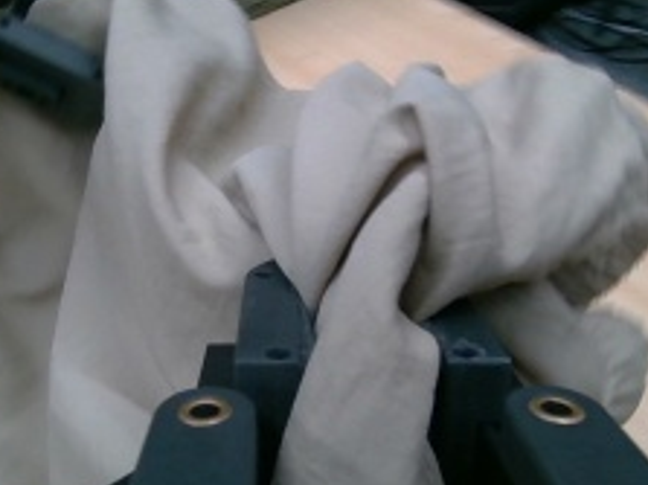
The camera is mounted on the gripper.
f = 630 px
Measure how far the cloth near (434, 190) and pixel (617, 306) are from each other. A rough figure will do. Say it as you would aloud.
Twenty-four centimetres.
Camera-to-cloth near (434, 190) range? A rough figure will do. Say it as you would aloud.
Eight centimetres.
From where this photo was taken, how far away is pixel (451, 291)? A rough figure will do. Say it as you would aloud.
Nine centimetres.
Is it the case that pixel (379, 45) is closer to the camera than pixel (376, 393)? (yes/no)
No.
